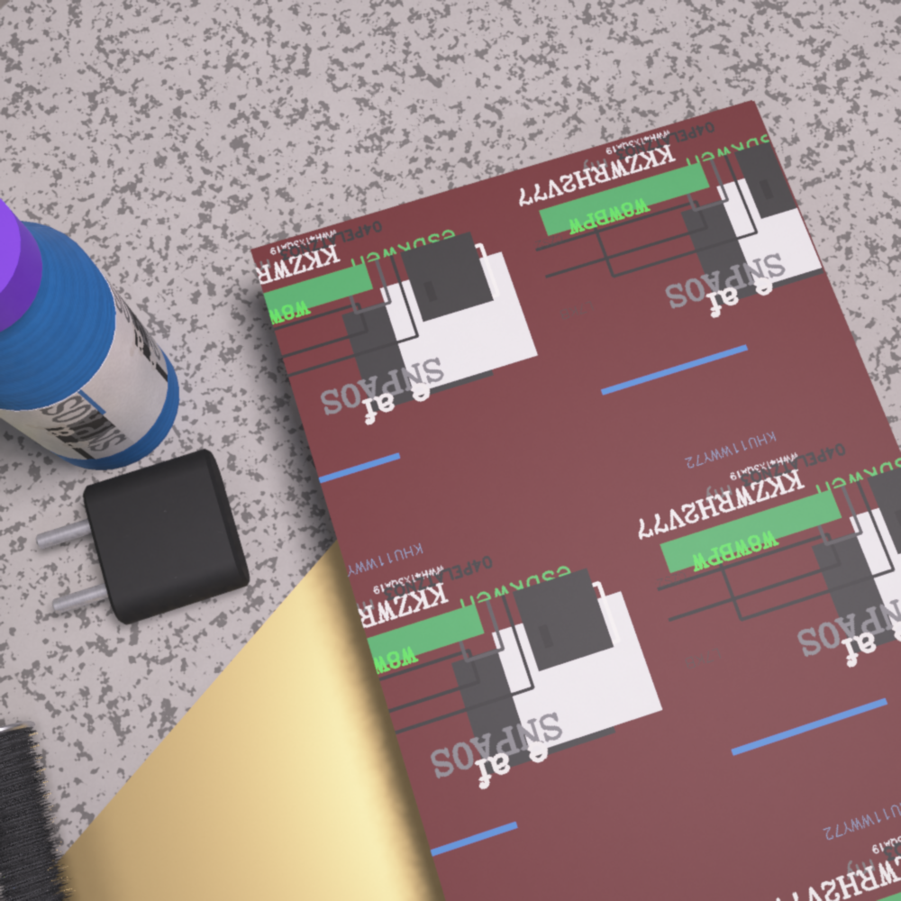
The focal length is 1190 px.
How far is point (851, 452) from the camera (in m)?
0.31
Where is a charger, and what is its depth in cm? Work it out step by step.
Pixel: (158, 539)
Edge pixels: (116, 477), (159, 613)
Apparent size = sqrt((159 - 116)^2 + (613 - 477)^2) = 143 px
Physical size: about 4.0 cm
Distance from the camera = focal length * physical size / apparent size = 1190 * 4.0 / 143 = 33.3 cm
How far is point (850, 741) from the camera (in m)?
0.30
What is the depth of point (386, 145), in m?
0.37
